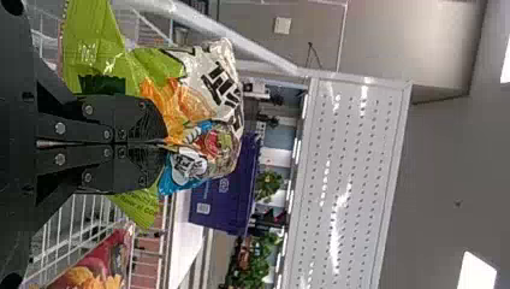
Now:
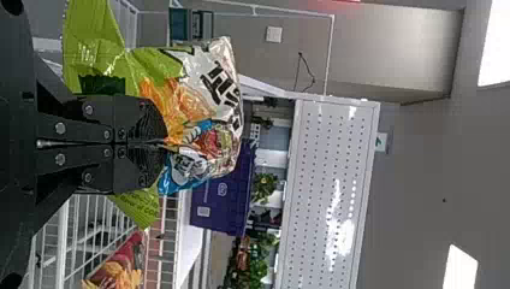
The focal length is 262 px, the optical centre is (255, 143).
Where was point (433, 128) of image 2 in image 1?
[448, 127]
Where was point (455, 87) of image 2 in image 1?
[474, 84]
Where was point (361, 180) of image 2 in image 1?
[386, 172]
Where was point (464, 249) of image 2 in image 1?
[480, 256]
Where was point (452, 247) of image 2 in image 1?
[467, 254]
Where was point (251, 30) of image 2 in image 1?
[259, 20]
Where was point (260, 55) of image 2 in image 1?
[267, 47]
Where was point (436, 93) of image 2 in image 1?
[453, 90]
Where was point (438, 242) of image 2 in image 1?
[451, 248]
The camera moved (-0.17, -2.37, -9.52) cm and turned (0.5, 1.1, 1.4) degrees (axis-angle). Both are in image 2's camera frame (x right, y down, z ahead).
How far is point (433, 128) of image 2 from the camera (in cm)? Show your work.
Same point in image 1: (448, 127)
Lens distortion: small
With the camera's turn undone = (448, 127) rotated by (-0.5, -1.1, -1.4) degrees = (440, 125)
Shift in x = 440 - 433 = 7 px, too small to triangulate
Estimated depth ≈ 236.3 cm
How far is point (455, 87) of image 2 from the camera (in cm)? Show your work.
Same point in image 1: (474, 84)
Lens distortion: small
With the camera's turn undone = (474, 84) rotated by (-0.5, -1.1, -1.4) degrees = (464, 82)
Shift in x = 464 - 455 = 9 px, too small to triangulate
Estimated depth ≈ 213.9 cm
